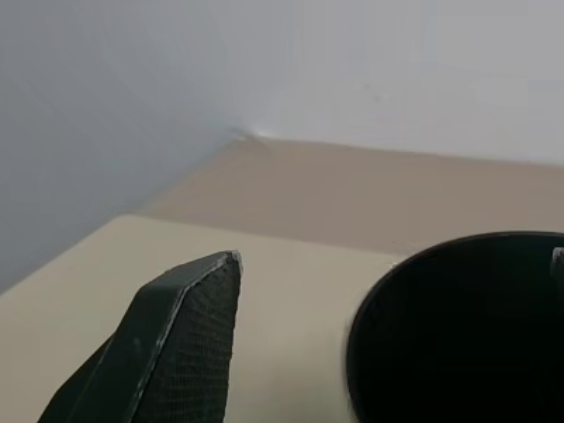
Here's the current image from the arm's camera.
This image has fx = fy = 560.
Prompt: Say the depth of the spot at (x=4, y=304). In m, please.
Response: Depth: 0.34 m.

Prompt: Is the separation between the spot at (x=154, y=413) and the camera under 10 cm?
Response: yep

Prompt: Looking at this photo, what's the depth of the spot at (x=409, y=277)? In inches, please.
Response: The spot at (x=409, y=277) sits about 6 in away.

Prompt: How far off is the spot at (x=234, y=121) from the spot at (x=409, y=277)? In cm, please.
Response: Just about 46 cm.

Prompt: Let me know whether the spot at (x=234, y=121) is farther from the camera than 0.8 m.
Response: nope

